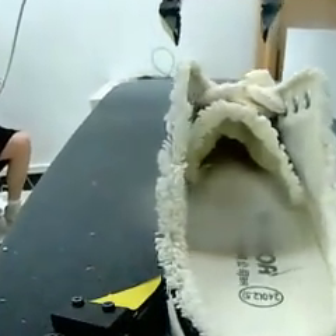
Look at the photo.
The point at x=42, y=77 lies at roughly 152.3 cm from the camera.
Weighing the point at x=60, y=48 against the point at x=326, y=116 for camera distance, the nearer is the point at x=326, y=116.
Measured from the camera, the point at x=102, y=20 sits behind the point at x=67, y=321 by 131.7 cm.
